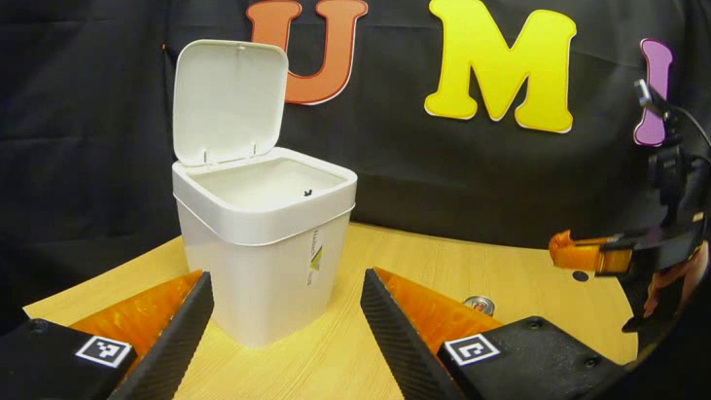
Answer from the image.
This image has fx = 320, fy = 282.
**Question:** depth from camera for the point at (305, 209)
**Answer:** About 34.3 centimetres from the camera.

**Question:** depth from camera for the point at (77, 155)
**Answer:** About 58.2 centimetres from the camera.

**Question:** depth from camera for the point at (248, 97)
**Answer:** About 41.8 centimetres from the camera.

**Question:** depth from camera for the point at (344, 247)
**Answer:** About 72.5 centimetres from the camera.

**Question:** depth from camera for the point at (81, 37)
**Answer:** About 44.5 centimetres from the camera.

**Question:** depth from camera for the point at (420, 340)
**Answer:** About 9.7 centimetres from the camera.

